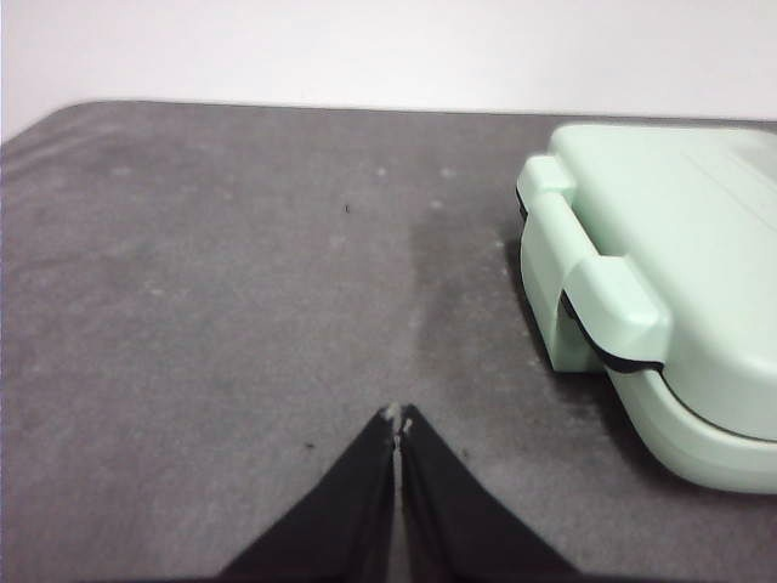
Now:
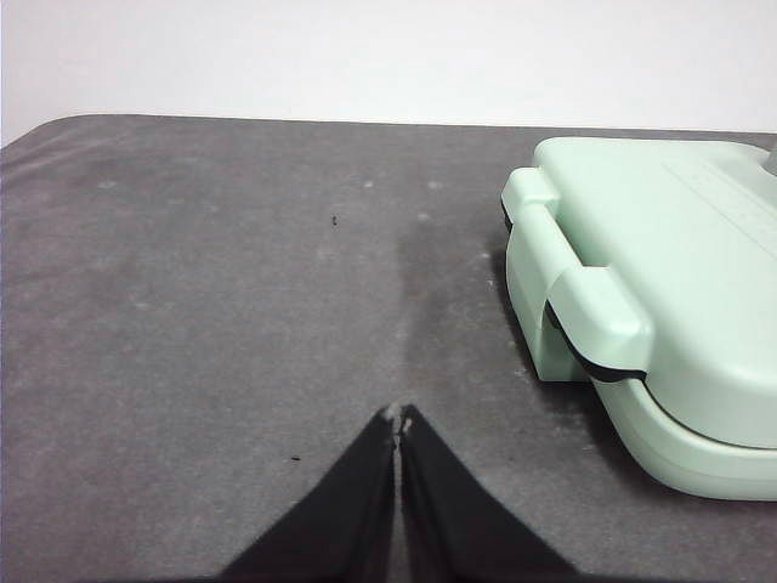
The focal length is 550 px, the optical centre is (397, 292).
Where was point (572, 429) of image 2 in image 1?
[586, 420]
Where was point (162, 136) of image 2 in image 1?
[175, 123]
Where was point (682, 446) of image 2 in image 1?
[700, 438]
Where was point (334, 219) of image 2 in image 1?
[347, 207]
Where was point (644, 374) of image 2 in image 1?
[661, 365]
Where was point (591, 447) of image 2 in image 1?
[606, 438]
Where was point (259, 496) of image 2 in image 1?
[273, 482]
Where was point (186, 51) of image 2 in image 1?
[199, 37]
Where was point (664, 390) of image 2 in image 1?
[682, 381]
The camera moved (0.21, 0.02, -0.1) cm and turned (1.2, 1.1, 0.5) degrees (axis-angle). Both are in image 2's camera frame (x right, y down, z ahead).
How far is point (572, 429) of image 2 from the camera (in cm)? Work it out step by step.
Same point in image 1: (586, 420)
Lens distortion: small
With the camera's turn undone = (586, 420) rotated by (-1.2, -1.1, -0.5) degrees = (576, 430)
Shift in x = 576 - 572 = 4 px, too small to triangulate
Depth ≈ 27.5 cm
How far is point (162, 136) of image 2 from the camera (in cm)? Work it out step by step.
Same point in image 1: (175, 123)
Lens distortion: small
With the camera's turn undone = (175, 123) rotated by (-1.2, -1.1, -0.5) degrees = (163, 136)
Shift in x = 163 - 162 = 1 px, too small to triangulate
Depth ≈ 60.9 cm
